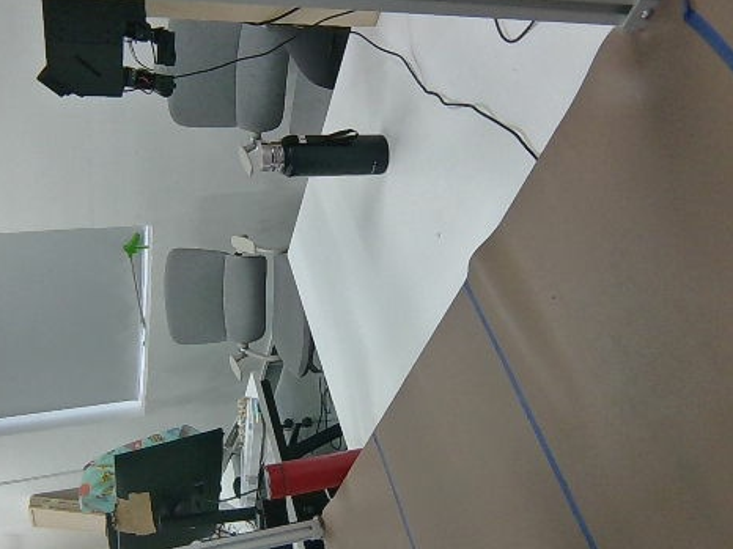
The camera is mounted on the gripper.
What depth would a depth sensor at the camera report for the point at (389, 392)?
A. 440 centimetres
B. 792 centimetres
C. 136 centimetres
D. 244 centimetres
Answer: C
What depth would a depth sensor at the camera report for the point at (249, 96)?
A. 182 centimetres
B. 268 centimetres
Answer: B
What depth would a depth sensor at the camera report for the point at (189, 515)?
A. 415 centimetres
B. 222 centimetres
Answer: B
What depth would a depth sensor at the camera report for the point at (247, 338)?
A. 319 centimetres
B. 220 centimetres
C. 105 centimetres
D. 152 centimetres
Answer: A
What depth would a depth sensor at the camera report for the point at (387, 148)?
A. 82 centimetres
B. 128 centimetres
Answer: B
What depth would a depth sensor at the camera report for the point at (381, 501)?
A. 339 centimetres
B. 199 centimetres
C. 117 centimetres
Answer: C
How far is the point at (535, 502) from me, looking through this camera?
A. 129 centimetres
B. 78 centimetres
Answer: B
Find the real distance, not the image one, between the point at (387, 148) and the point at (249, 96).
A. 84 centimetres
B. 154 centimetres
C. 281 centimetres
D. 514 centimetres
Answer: B
